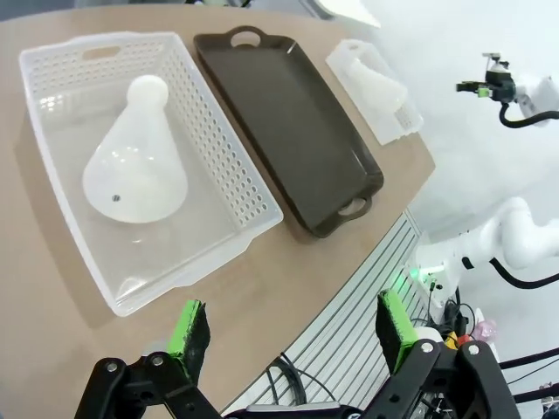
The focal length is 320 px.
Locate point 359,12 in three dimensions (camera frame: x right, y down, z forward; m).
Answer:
(0.379, -0.953, 1.252)

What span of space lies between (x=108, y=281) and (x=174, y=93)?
0.26m

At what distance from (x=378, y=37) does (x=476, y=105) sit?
0.62 m

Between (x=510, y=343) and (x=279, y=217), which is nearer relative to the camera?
(x=279, y=217)

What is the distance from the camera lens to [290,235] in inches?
18.24

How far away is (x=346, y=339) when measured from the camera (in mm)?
648

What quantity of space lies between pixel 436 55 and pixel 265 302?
151.1 cm

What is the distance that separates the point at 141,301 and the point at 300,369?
1.368 feet

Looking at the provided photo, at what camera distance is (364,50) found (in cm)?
83.4

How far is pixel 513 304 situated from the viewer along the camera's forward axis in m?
1.39

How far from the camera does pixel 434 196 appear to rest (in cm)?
162.6

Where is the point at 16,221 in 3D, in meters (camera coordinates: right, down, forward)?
(-0.264, 0.007, 0.239)

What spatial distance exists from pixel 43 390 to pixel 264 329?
270mm

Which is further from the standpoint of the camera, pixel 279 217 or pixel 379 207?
pixel 379 207

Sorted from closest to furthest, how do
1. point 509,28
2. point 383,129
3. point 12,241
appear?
point 12,241 → point 383,129 → point 509,28

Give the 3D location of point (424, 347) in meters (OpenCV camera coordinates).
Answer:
(0.048, 0.044, 0.091)

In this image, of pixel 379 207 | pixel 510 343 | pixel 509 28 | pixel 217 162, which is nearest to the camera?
pixel 217 162

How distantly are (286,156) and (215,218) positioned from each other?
183mm

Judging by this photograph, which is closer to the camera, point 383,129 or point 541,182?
point 383,129

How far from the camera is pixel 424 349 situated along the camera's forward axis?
3.54 inches

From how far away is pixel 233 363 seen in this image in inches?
13.30

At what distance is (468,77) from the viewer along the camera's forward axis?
1252mm

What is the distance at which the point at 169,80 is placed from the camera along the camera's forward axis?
38.6 cm
